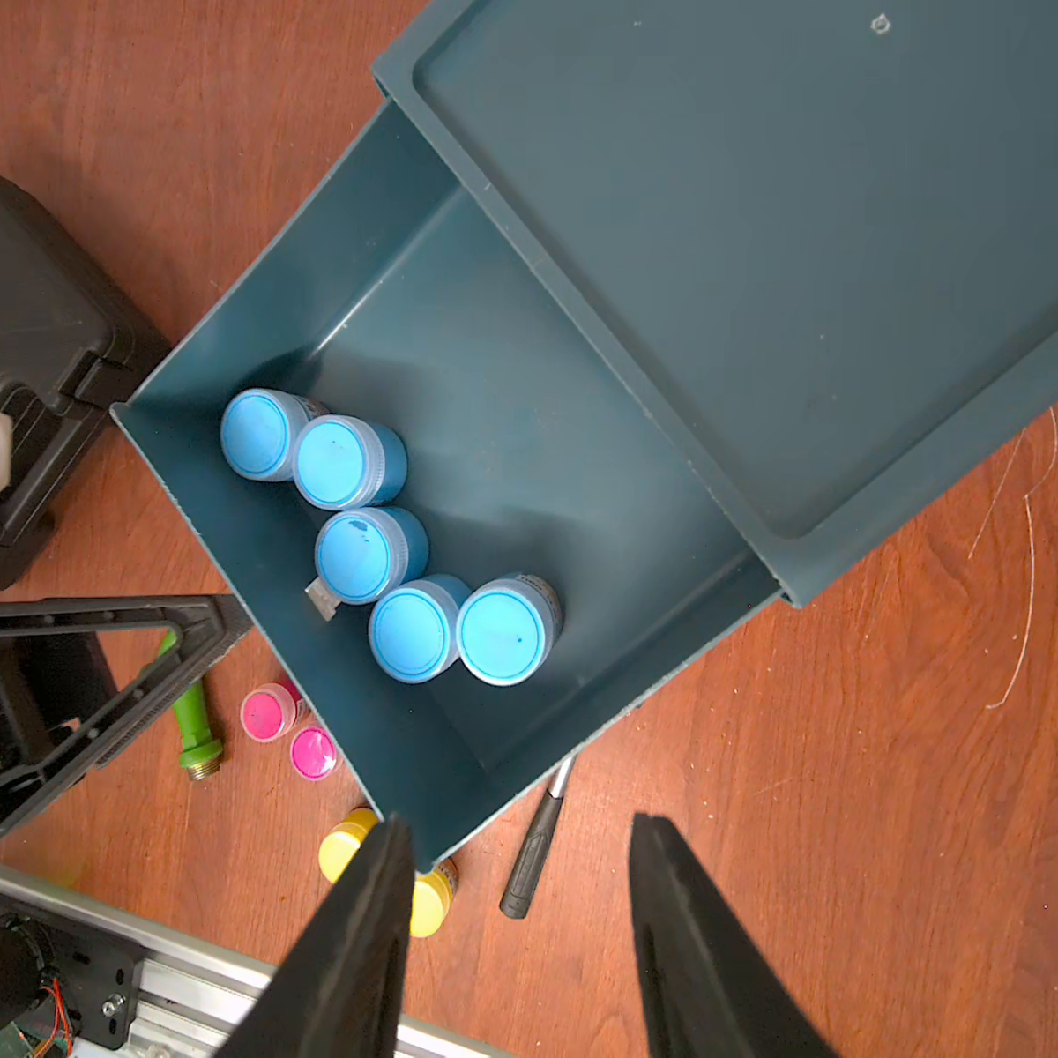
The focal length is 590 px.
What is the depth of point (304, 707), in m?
0.404
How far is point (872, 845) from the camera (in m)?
0.347
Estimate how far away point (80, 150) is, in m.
0.444
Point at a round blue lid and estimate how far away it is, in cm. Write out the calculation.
Position in the image: (334, 453)
Opposite edges: (297, 458), (367, 466)
Apparent size = √((367 − 297)² + (466 − 458)²) = 70 px
Actual size ≈ 3.0 cm
Distance from the camera = focal length × actual size ÷ apparent size = 590 × 3.0 ÷ 70 = 25.3 cm
